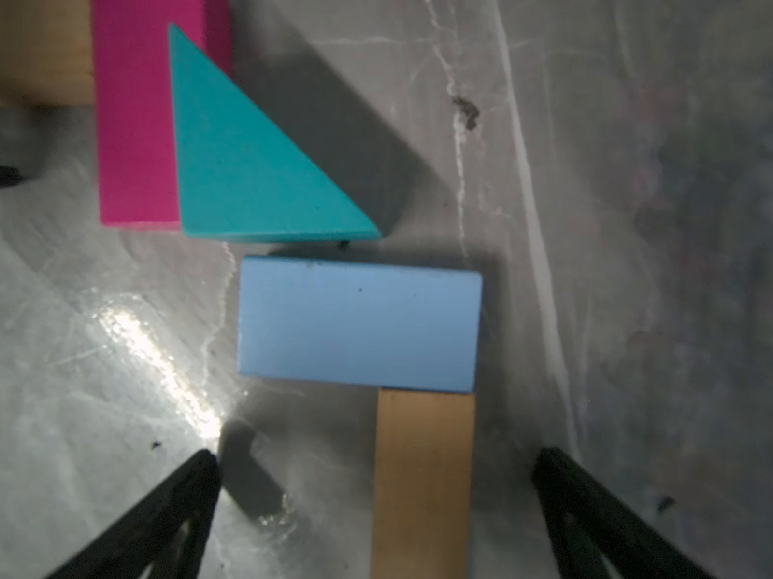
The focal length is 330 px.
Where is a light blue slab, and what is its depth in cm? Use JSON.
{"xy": [333, 322], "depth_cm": 7.9}
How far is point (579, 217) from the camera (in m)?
0.09
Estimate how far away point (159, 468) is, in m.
0.10
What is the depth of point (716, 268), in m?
0.09
